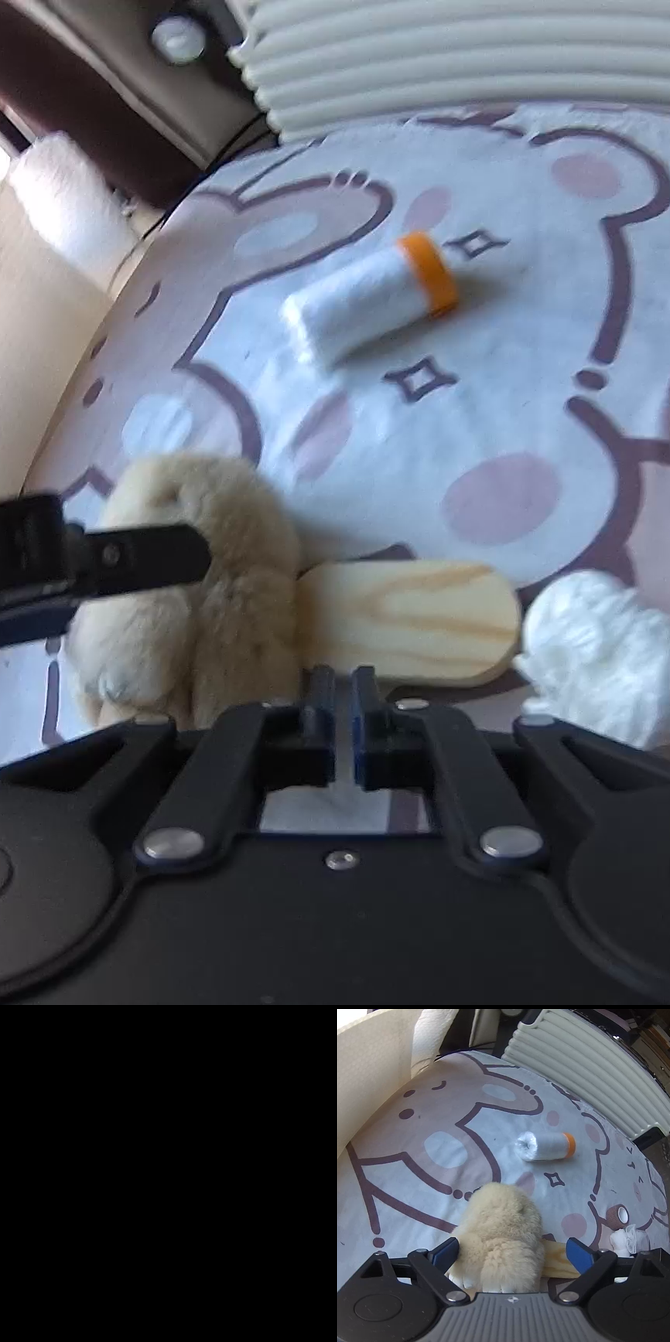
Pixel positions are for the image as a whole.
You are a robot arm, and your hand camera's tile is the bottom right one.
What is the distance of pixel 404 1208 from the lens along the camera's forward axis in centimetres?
19.5

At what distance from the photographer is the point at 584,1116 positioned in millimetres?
396

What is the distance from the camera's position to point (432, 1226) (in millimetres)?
197

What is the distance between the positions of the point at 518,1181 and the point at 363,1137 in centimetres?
24.1

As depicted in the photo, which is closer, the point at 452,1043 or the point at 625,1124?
the point at 452,1043

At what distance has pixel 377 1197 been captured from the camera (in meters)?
0.191

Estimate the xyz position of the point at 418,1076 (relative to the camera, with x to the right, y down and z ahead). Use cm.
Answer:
(-16.2, -19.3, 30.5)

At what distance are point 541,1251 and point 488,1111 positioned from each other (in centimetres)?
23.5

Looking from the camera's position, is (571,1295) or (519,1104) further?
(519,1104)

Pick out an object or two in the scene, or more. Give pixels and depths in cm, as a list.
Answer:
- orange end cap (570, 1144): 27.9 cm
- fluffy beige plush toy (502, 1234): 14.7 cm
- table (415, 1152): 23.1 cm
- flat pale wooden paddle (560, 1261): 20.4 cm

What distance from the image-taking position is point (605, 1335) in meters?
0.034

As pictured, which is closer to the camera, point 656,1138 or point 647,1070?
point 647,1070

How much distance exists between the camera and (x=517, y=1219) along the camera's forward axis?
158 millimetres

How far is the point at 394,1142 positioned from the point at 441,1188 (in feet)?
0.321

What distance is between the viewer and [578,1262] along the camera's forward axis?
11.0 cm

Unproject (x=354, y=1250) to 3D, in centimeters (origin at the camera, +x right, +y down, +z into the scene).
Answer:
(-16.9, 7.7, 15.3)

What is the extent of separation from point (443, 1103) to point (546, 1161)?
0.623ft

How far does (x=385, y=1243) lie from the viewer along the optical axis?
17.2 centimetres
